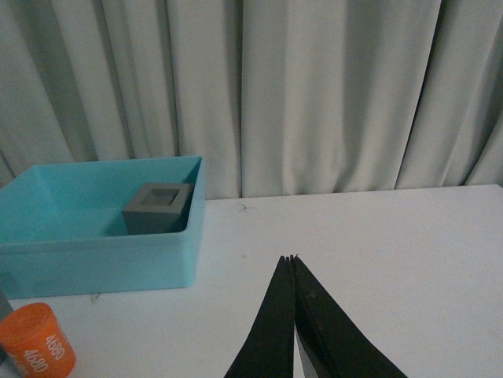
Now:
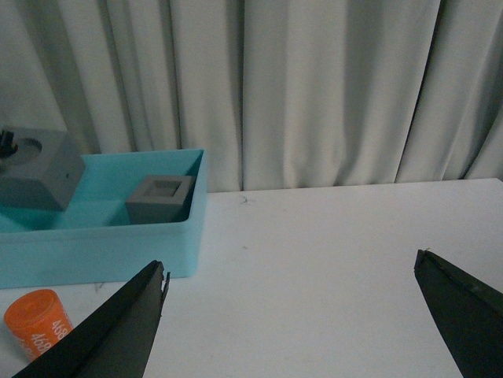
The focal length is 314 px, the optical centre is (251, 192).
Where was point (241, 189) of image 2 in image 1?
[240, 196]
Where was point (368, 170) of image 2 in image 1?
[367, 176]
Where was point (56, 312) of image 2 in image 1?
[50, 326]
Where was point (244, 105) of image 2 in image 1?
[242, 112]
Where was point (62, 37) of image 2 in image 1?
[59, 44]
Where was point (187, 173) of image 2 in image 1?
[185, 181]
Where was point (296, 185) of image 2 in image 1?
[295, 192]
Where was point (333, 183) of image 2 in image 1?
[333, 190]
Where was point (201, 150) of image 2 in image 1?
[199, 157]
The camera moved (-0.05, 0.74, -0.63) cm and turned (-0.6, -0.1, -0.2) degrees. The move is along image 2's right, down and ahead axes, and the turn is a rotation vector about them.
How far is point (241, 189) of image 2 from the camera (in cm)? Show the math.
In image 1: (240, 196)
Lens distortion: small
With the camera's turn undone = (240, 196) rotated by (0.6, 0.1, 0.2) degrees = (241, 193)
Shift in y = 193 - 189 = 4 px, too small to triangulate
Depth: about 66.0 cm
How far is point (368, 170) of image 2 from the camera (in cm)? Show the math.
In image 1: (367, 176)
Lens distortion: small
With the camera's turn undone = (367, 176) rotated by (0.6, 0.1, 0.2) degrees = (368, 173)
Shift in y = 173 - 170 = 3 px, too small to triangulate
Depth: about 64.2 cm
